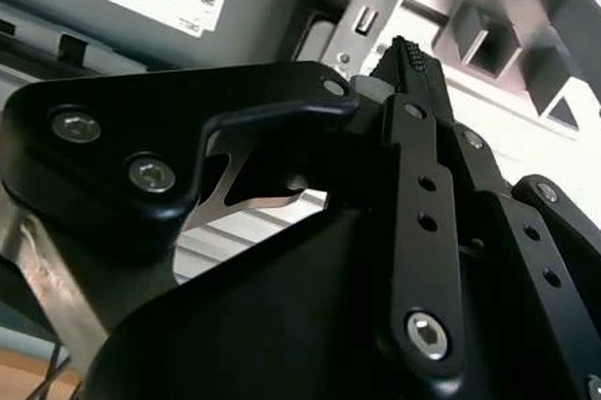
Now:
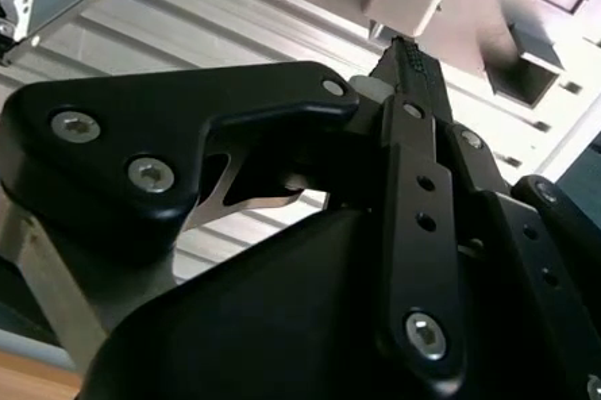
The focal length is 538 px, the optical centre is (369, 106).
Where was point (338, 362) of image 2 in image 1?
on the gripper
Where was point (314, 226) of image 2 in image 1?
on the gripper
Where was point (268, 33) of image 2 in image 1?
hidden
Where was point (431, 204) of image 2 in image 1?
on the gripper
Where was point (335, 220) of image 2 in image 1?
on the gripper
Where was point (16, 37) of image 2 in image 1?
hidden
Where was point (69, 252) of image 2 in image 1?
on the gripper
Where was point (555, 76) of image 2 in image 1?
out of view
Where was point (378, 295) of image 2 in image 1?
on the gripper
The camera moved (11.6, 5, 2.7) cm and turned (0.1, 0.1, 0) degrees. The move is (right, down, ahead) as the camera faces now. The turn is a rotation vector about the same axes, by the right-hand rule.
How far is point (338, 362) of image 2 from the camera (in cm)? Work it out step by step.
Match in image 1: it moves with the camera, so can't triangulate
Depth ≈ 6.5 cm
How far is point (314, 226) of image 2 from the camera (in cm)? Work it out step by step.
Match in image 1: it moves with the camera, so can't triangulate
Depth ≈ 8.5 cm
